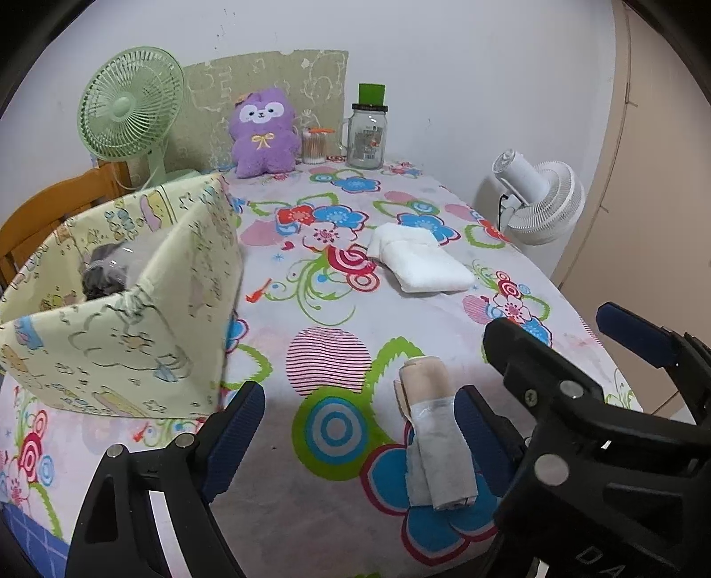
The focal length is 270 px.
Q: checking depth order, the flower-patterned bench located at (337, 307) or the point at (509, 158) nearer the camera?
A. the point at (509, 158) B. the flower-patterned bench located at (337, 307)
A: B
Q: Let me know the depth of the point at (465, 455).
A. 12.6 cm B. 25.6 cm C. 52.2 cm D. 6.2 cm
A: A
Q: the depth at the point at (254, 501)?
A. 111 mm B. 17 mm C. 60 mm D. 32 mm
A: A
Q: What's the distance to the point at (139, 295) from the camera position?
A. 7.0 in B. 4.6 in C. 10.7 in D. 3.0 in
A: D
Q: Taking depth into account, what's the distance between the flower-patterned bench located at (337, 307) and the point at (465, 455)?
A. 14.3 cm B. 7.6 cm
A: A
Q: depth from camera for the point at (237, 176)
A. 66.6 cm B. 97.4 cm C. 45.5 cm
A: C
